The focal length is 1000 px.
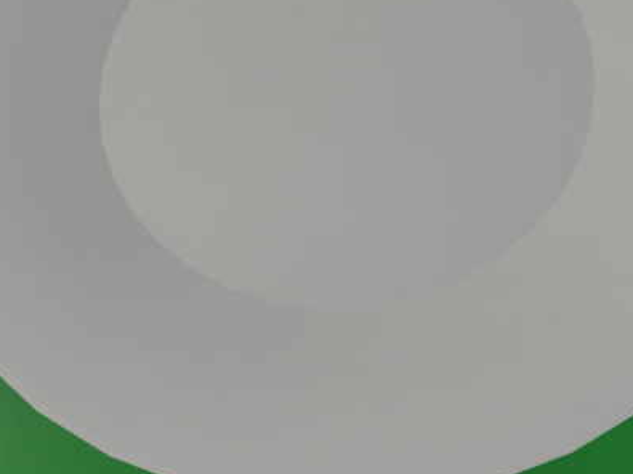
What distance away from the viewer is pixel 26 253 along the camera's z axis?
0.811ft

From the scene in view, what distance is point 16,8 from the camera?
0.914 feet

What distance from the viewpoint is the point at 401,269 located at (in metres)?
0.247

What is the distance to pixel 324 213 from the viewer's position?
255mm

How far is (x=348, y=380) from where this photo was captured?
0.754 ft

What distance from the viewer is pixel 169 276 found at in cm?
25.0

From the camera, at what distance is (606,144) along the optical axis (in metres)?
0.253
